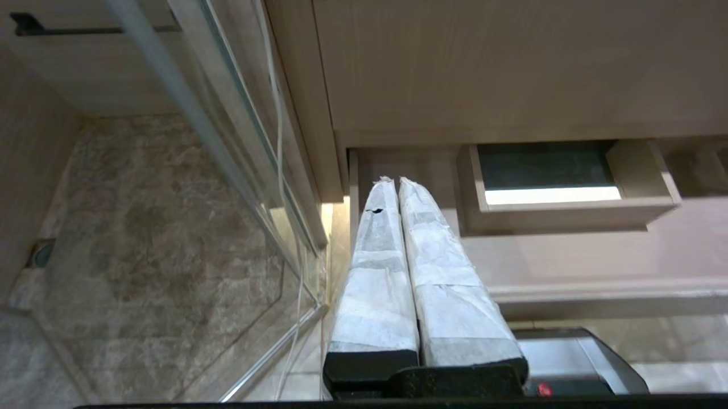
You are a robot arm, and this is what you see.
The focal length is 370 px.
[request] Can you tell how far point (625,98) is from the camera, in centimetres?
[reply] 59.4cm
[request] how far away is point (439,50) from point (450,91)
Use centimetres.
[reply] 8.6cm
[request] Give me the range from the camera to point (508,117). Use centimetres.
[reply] 62.5cm
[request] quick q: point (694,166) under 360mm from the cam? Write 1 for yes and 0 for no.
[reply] 0
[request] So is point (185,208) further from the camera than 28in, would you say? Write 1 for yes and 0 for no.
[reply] 1
